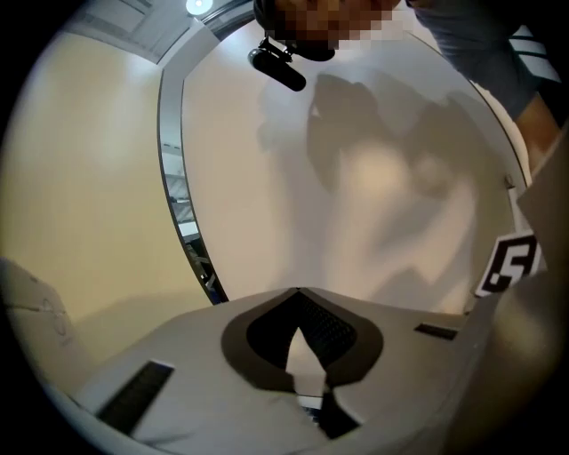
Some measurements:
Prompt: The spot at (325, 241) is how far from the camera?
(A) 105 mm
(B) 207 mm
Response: B

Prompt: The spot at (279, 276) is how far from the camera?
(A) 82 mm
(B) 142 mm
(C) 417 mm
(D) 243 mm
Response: D

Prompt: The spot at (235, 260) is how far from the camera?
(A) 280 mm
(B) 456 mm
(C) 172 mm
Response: A

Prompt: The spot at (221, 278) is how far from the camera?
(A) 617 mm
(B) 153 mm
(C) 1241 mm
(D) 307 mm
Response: D

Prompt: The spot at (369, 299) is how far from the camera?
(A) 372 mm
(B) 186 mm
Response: B

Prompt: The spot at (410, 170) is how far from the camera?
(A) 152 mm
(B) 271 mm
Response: A

